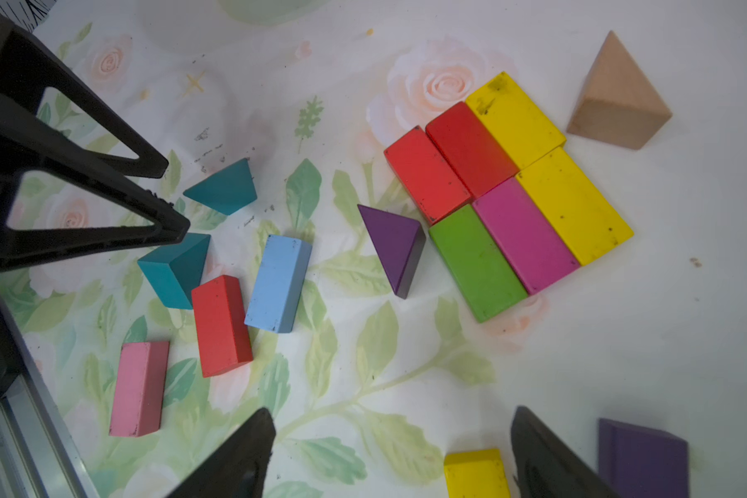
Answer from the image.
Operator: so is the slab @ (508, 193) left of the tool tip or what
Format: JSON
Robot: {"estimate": false}
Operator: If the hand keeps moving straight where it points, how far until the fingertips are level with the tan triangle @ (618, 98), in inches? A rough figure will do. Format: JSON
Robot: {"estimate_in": 4}
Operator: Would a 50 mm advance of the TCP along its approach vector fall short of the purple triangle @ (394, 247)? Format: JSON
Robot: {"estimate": true}
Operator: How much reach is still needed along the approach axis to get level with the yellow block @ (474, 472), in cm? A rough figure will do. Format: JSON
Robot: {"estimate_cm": 2}
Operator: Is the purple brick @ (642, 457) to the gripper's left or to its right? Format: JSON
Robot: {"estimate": "right"}
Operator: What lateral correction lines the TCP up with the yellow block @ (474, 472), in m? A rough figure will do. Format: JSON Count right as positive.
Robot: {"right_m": 0.04}
